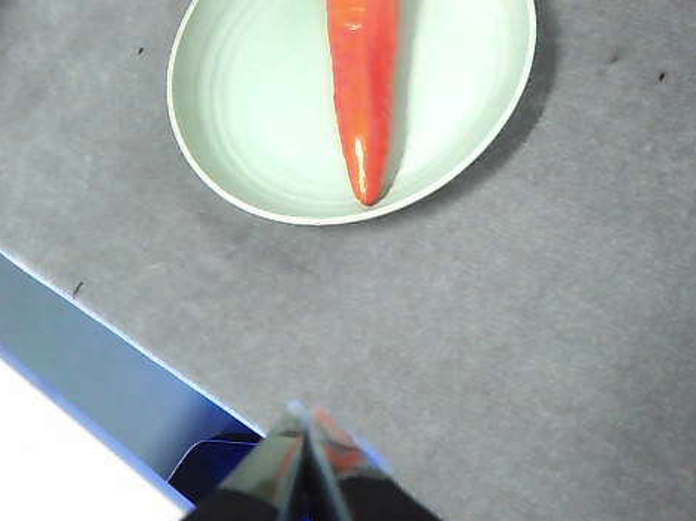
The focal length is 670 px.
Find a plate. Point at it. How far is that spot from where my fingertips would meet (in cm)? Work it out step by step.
Where the fingertips would meet: pixel (307, 426), depth ~ 13.4 cm
Plate: pixel (251, 70), depth ~ 40.2 cm
Forward = object depth - fingertip depth = 40.2 - 13.4 = 26.8 cm
Right of the fingertips ~ -3.3 cm
Down from the fingertips ~ -16.1 cm
Distance = sqrt(forward**2 + right**2 + down**2) = sqrt(26.8**2 + (-3.3)**2 + (-16.1)**2) = 31.4 cm
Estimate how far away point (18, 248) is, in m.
0.412
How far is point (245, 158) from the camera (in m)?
0.386
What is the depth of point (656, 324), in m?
0.301
